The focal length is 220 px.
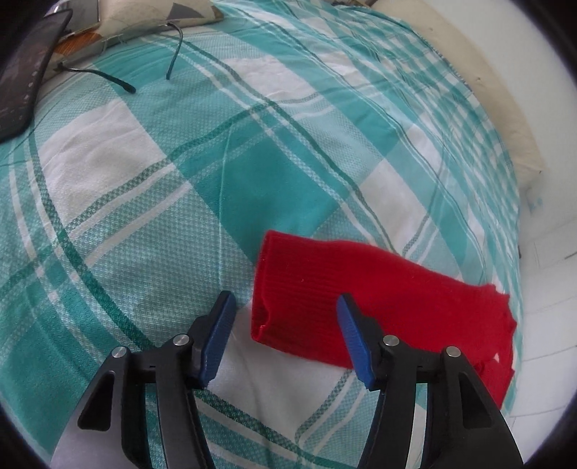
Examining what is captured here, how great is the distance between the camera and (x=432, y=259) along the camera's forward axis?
0.644 ft

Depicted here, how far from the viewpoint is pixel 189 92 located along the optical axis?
131 mm

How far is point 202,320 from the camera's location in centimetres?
8.4

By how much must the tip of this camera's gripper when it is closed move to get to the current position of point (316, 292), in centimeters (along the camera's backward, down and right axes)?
(0.5, -0.5, 1.8)

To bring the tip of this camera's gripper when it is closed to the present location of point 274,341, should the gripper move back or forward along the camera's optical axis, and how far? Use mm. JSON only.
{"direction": "back", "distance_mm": 26}

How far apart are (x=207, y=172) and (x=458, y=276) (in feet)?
0.960

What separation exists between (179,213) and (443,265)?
10.04 inches

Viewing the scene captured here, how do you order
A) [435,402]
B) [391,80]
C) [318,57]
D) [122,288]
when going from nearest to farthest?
[435,402] → [122,288] → [318,57] → [391,80]

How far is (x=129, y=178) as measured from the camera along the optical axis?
0.316 feet

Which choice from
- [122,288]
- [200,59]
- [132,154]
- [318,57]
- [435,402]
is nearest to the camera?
[435,402]

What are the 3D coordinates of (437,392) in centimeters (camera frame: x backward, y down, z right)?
(-5.0, 5.3, 5.3)

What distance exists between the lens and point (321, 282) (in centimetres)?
12.8

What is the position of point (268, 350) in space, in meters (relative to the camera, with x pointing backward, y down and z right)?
(-0.107, 0.059, -0.009)

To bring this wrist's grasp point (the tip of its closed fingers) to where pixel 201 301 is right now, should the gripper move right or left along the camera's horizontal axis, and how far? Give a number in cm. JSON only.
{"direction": "left", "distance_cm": 4.0}

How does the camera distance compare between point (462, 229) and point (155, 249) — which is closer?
point (155, 249)

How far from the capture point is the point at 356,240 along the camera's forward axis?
154 mm

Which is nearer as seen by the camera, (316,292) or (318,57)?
(316,292)

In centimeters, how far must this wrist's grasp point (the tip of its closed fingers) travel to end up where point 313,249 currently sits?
3.3

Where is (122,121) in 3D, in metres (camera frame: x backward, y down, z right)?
(-0.101, -0.078, -0.107)

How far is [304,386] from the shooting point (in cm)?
10.8

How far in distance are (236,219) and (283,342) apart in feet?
0.237

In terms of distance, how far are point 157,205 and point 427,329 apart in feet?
0.731

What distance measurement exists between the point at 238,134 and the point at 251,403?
163 millimetres

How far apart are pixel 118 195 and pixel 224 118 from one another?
9.0 centimetres

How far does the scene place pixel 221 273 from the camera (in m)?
0.110

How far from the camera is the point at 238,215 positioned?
4.90 inches

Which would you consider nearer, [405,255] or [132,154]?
[132,154]
